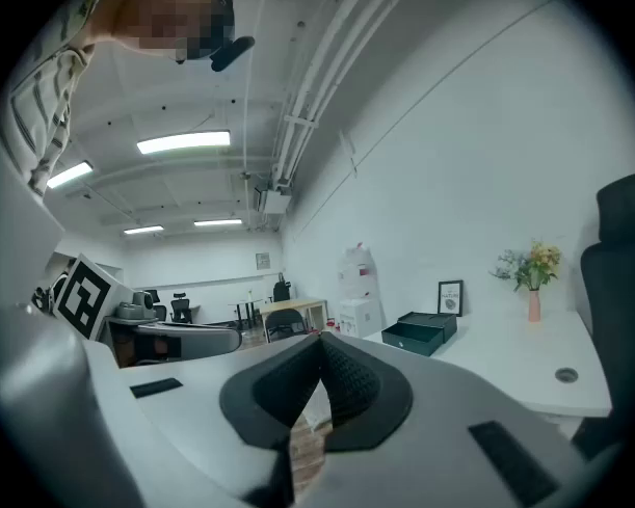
point (387,125) depth	3 ft
depth of point (213,295)	15 ft
d_depth(point (287,249), point (360,199))	11 ft
distance camera to point (236,231)	17 ft
point (292,251) z-depth	14 ft
point (373,125) distance to camera	4 ft
point (213,295)–point (373,125) distance	18 ft
